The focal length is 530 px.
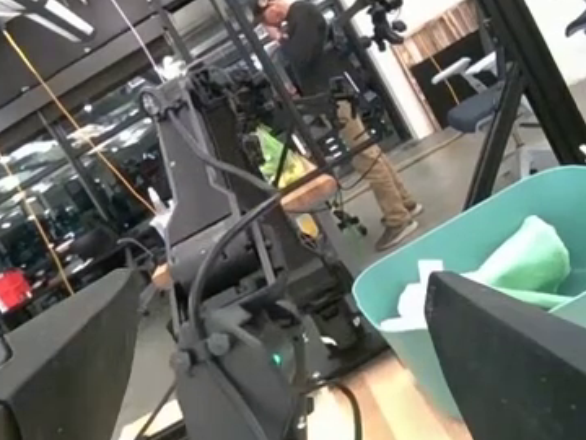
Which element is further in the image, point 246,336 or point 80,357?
point 246,336

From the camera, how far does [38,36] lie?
3.966 meters

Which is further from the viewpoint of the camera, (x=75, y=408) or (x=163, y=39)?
(x=163, y=39)

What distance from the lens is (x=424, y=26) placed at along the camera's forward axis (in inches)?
166.80

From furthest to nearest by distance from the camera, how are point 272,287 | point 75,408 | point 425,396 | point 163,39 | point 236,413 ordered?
point 163,39, point 425,396, point 272,287, point 236,413, point 75,408

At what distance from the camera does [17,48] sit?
3946 millimetres

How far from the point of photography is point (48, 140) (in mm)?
4061

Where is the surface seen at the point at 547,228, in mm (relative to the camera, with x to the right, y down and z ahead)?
(268, 9, 585)

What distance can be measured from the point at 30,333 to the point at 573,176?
24.19 inches

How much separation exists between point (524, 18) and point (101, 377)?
68.0 centimetres

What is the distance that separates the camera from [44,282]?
13.575 feet

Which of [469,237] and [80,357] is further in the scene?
[469,237]

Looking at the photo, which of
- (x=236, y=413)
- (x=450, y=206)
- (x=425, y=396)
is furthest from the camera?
(x=450, y=206)

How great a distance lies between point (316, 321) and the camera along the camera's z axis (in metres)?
0.698

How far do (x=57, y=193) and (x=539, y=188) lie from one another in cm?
413.8

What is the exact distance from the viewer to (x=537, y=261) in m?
0.566

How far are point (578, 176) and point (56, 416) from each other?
2.021 feet

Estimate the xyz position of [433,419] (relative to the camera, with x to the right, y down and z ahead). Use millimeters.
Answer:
(135, 194, 534)

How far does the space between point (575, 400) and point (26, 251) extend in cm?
464.3

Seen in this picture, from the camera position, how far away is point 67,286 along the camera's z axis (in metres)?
4.083

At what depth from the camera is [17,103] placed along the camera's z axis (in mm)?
4002

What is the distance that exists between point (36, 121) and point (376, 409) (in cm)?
418.3

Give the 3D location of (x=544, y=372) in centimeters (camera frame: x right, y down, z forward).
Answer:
(3.4, 2.1, 7.6)
